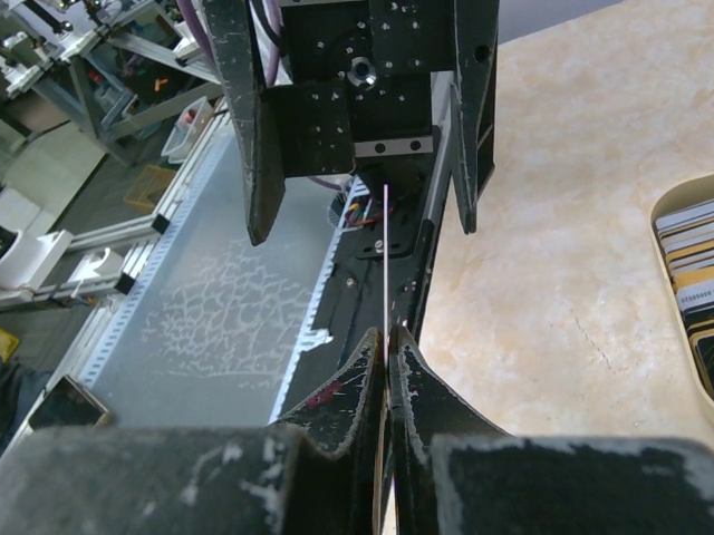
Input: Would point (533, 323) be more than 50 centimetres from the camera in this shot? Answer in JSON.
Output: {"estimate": false}
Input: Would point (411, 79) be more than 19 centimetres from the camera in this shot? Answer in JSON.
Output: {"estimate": true}
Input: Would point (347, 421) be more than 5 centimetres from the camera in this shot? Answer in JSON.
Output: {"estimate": true}
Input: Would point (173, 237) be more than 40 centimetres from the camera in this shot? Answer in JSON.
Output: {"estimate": true}
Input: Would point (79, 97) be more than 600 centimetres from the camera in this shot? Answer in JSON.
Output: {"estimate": false}
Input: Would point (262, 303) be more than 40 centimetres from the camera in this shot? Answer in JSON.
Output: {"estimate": true}
